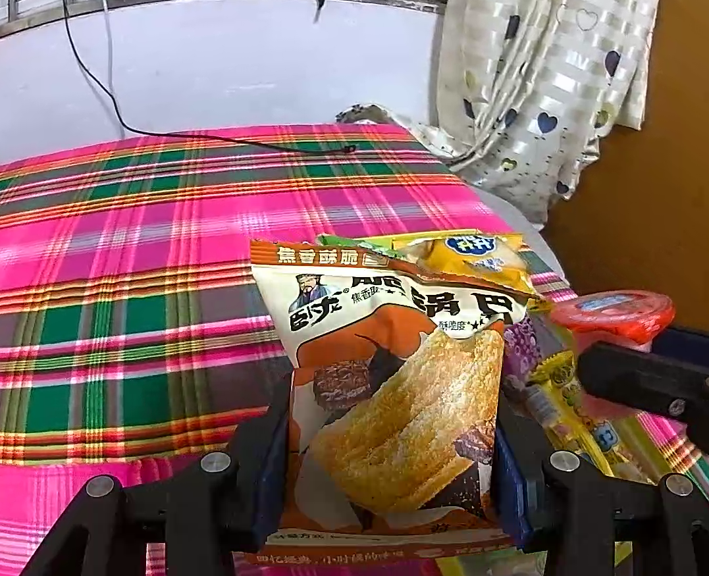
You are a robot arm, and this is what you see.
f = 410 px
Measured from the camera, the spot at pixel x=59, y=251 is 31.2 centimetres away.
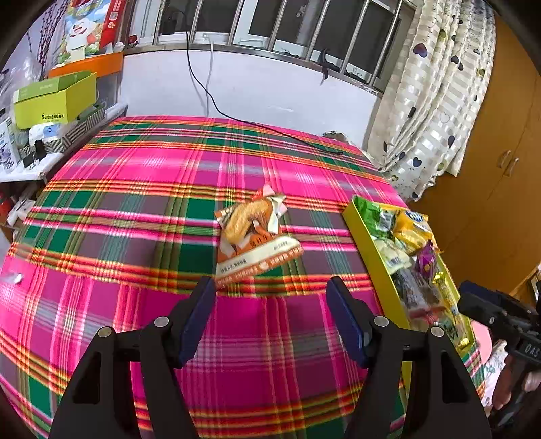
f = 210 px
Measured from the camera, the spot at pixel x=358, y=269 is 24.9 centimetres away.
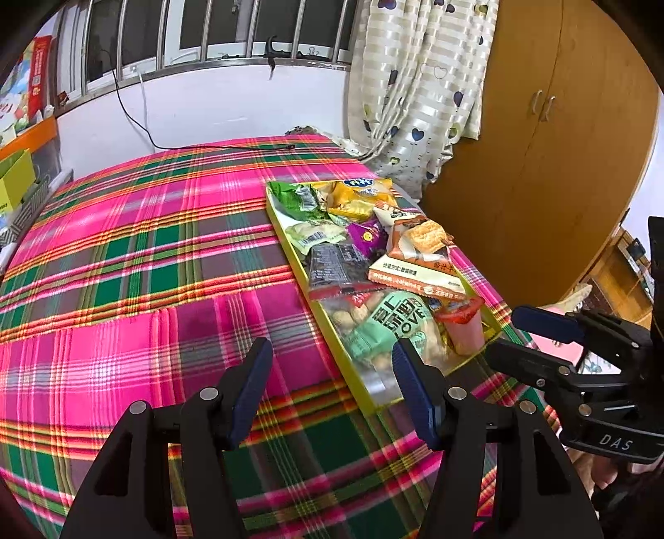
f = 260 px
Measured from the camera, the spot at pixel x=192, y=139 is 63.6 centimetres away.
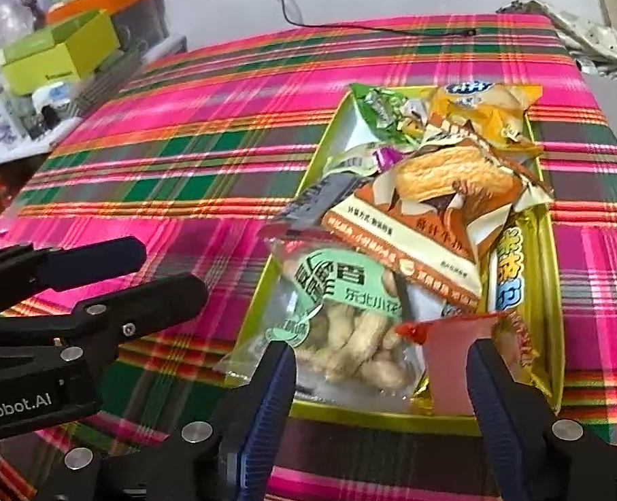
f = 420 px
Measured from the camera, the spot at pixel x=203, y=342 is 25.6 centimetres away.
